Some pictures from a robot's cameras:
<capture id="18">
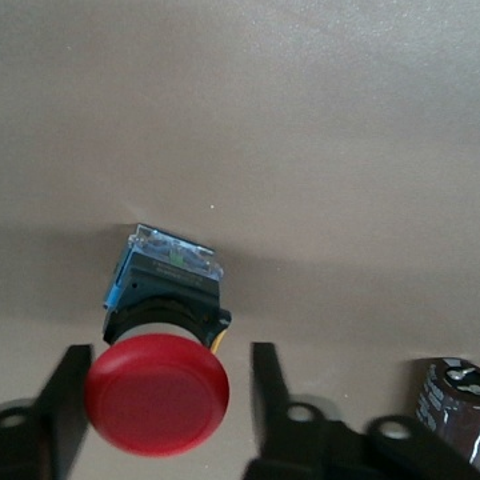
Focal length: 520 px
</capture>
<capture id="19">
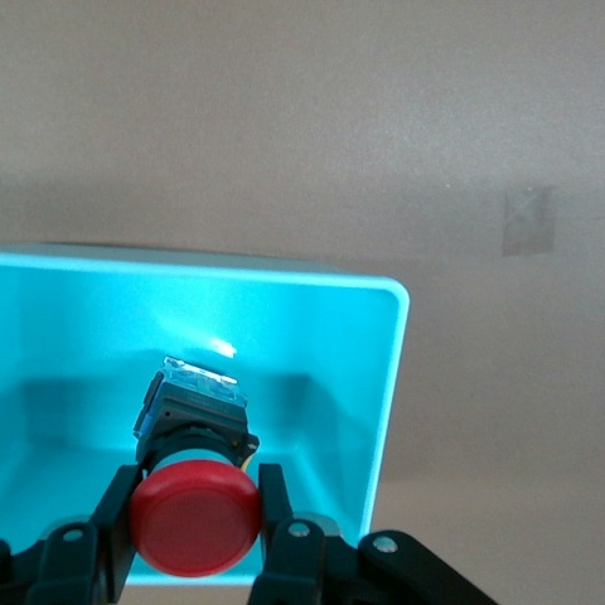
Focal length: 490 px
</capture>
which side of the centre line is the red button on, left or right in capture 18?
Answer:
left
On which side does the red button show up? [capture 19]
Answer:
left
